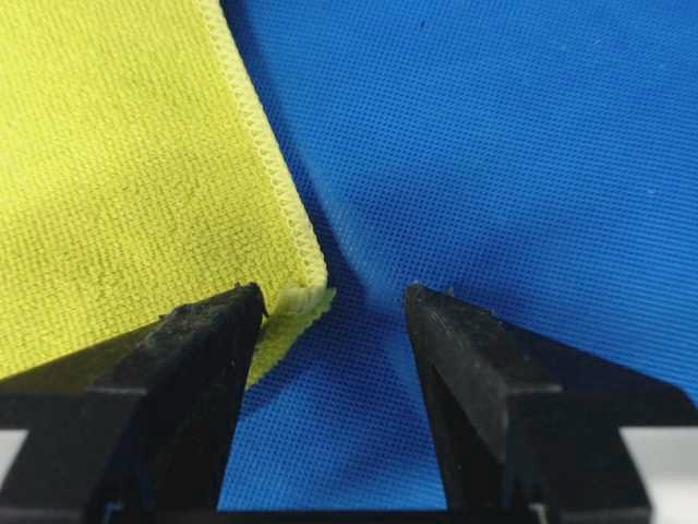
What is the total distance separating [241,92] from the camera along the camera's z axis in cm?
17.6

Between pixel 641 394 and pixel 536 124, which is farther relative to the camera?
pixel 536 124

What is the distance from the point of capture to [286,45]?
185 millimetres

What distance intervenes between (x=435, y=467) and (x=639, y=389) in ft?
0.295

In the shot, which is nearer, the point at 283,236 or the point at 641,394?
the point at 641,394

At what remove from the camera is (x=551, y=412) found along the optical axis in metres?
0.078

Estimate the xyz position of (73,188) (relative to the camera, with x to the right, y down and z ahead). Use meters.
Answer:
(-0.066, -0.021, 0.174)

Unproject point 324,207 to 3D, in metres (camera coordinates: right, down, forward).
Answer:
(-0.005, -0.016, 0.176)

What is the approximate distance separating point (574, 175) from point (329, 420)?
3.39 inches

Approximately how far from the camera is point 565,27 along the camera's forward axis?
0.185m

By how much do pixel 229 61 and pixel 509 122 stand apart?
73mm

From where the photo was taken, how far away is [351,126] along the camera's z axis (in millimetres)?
181

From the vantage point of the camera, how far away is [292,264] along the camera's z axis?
0.170 m

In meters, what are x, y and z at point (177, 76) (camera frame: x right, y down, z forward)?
(-0.042, -0.049, 0.179)

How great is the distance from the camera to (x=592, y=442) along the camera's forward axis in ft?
0.237

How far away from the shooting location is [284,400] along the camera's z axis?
0.551 ft

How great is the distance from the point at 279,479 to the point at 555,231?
0.090 metres

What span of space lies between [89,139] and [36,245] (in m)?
0.029

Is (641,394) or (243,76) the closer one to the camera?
(641,394)

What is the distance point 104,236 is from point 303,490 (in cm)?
7.7

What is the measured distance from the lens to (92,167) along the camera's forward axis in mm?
175
